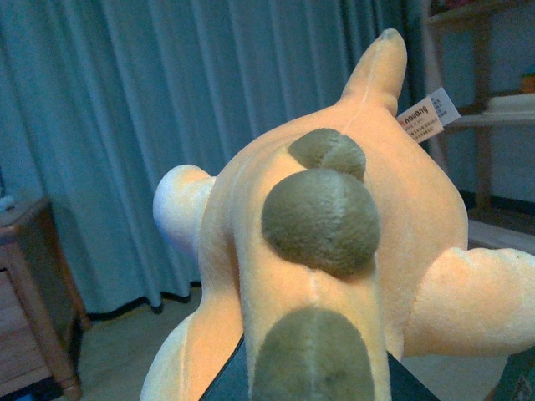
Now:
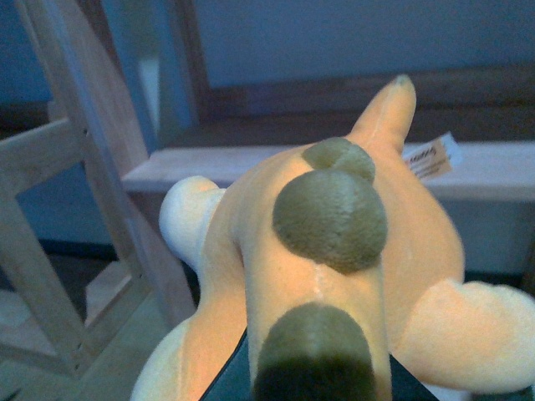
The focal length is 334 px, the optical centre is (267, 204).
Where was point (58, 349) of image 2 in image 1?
out of view
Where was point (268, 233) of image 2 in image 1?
moved
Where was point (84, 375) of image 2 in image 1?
out of view
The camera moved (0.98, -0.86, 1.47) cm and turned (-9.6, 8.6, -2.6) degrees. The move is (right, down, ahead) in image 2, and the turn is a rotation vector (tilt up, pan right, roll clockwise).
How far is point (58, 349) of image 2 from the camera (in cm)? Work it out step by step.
Same point in image 1: out of view, so can't triangulate
Depth by eye ≈ 72.0 cm
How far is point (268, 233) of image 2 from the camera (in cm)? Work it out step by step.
Same point in image 1: it moved, so can't triangulate
Depth by eye ≈ 6.8 cm
